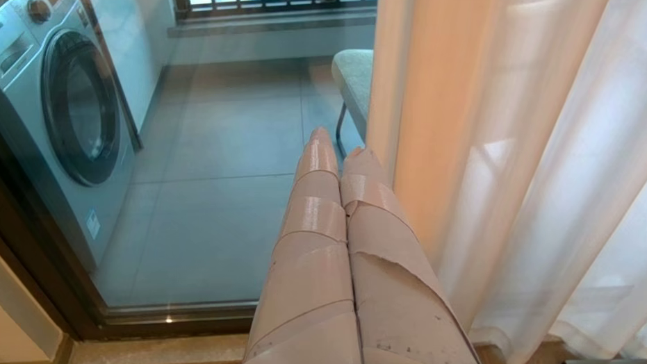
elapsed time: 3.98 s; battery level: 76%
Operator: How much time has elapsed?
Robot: 3.98 s
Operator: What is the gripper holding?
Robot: Nothing
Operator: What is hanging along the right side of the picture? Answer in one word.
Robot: Curtain
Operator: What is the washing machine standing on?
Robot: The washing machine is standing on a grey tiled floor.
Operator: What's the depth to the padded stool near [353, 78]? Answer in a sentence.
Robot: In camera coordinates, the padded stool near [353, 78] has a depth of 31.1 inches.
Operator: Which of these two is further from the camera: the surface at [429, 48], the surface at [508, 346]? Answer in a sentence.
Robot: Of the surface at [429, 48] and the surface at [508, 346], the camera is farther from the surface at [508, 346].
